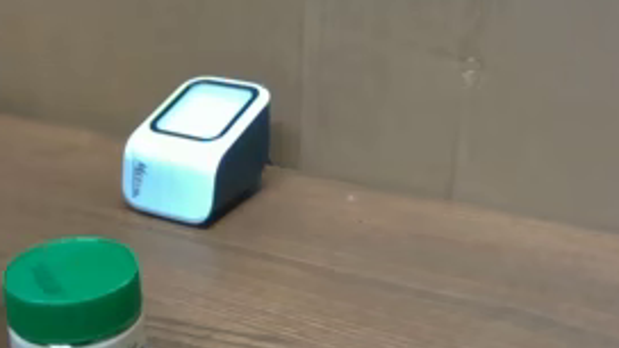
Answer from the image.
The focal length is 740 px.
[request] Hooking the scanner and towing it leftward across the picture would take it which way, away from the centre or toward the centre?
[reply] away from the centre
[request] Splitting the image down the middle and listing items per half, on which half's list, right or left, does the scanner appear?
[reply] left
